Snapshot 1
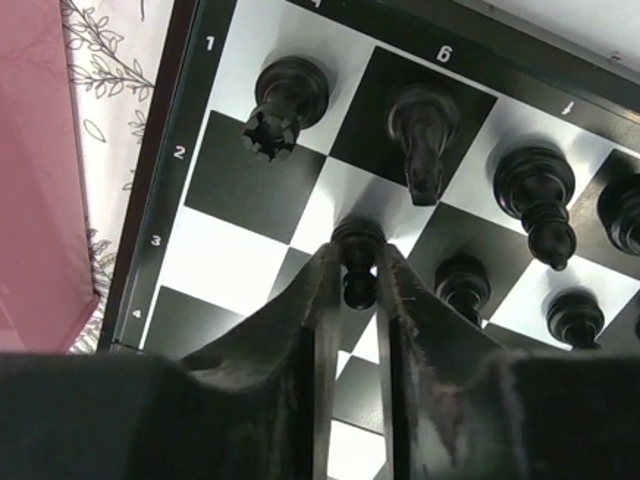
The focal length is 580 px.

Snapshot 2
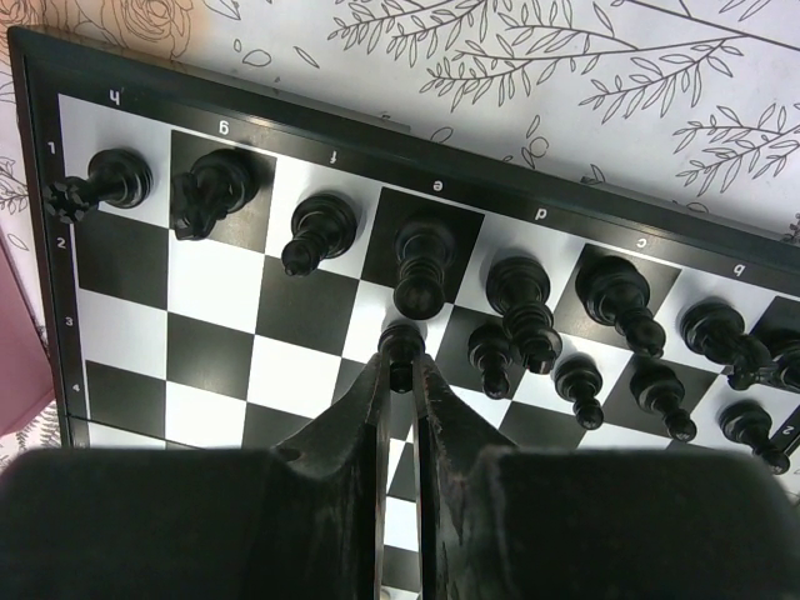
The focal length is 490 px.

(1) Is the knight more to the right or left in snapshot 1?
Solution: right
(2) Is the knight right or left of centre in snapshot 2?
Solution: left
